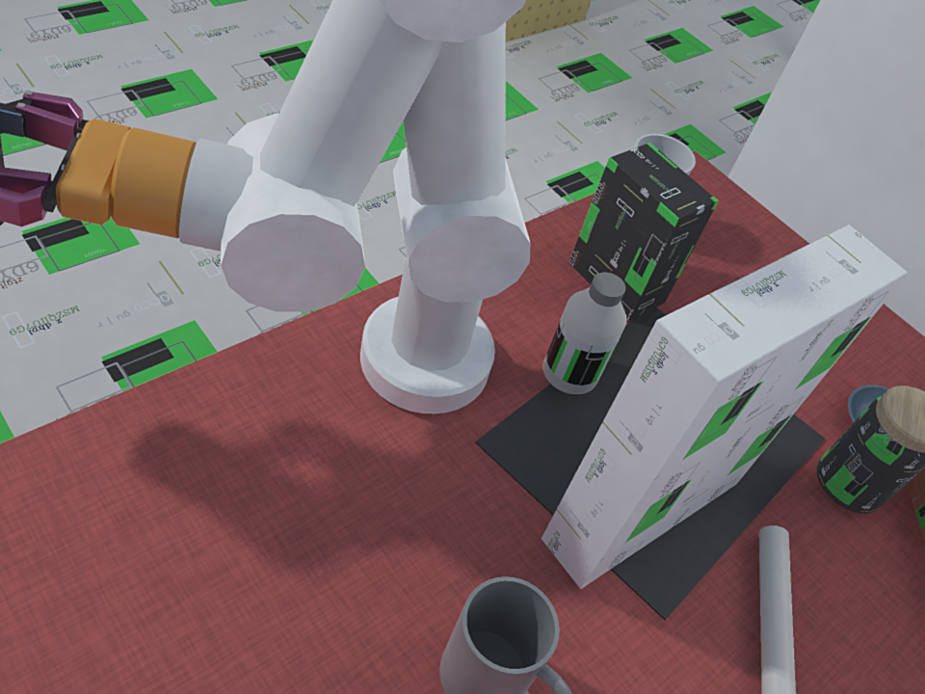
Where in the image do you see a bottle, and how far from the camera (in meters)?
(586,335), 0.788 meters

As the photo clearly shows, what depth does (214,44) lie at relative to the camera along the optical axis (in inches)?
91.69

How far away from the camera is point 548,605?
1.986ft

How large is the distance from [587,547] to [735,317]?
241 mm

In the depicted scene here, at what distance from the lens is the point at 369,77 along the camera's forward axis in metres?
0.530

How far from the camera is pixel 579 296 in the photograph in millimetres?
795

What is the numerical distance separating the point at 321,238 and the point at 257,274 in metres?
0.053

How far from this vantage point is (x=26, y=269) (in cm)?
173.8

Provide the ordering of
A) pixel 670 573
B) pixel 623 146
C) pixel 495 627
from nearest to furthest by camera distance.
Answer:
pixel 495 627
pixel 670 573
pixel 623 146

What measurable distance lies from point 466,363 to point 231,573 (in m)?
0.277

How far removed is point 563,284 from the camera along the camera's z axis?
0.950 m

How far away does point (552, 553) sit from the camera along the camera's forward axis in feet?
2.428

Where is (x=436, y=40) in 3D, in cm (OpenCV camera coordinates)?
(-1.6, -18.6, 53.0)

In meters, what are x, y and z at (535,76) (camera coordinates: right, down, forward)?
(0.209, -0.778, 2.508)

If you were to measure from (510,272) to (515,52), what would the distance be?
2.056 m

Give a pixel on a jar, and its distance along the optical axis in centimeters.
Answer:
(877,452), 76.1 centimeters

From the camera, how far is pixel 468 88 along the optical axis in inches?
22.25

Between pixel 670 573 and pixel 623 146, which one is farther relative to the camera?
pixel 623 146
